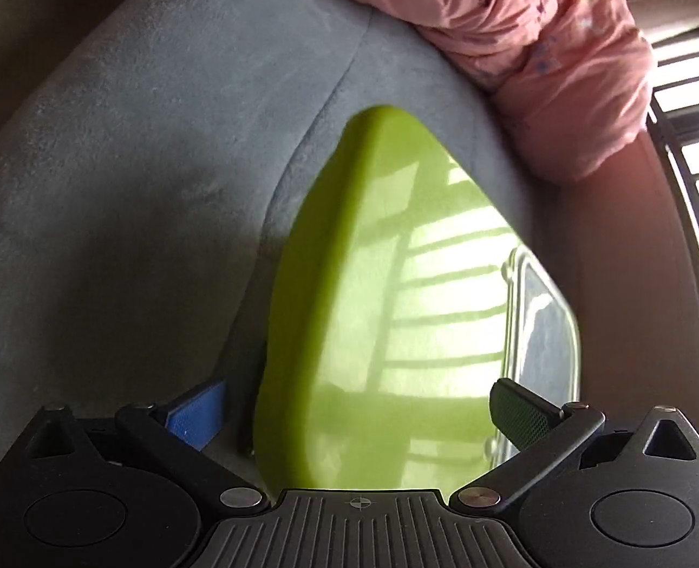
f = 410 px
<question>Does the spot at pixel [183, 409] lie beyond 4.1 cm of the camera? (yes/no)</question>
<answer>yes</answer>
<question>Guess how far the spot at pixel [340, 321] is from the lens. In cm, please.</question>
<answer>15.7 cm</answer>
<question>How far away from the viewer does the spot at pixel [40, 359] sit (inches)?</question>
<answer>6.7 in</answer>
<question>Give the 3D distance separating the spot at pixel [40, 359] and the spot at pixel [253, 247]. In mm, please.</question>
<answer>172 mm</answer>
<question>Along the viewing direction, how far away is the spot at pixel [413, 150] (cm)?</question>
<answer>21.6 cm</answer>
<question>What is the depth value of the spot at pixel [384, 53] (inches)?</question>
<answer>19.9 in</answer>
